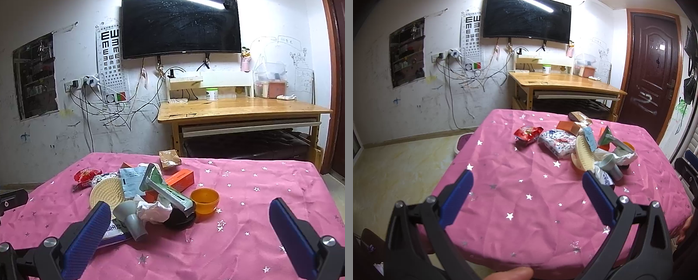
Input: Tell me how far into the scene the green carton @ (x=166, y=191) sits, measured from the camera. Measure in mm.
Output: 232 millimeters
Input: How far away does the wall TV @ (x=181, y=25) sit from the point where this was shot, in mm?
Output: 1320 millimeters
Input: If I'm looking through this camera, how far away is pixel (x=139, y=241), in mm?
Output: 209 millimeters
